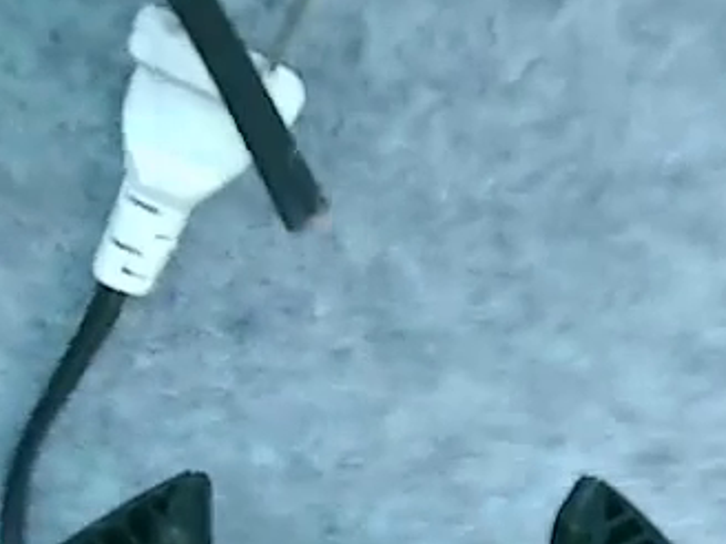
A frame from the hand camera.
Measured from the camera, the point at 1,308 is 155 mm away.
Judging by eye, the point at 428,438 is 178 mm from the camera.
In this image, the depth of the white two-prong plug at 184,129 is roughly 135 mm.
From the point at 1,308 to the point at 218,461 it is 47 mm.
Along the camera's viewing axis, the point at 472,184 is 156 mm out.
Seen from the camera, the point at 87,328 lies at a depth of 156 mm.
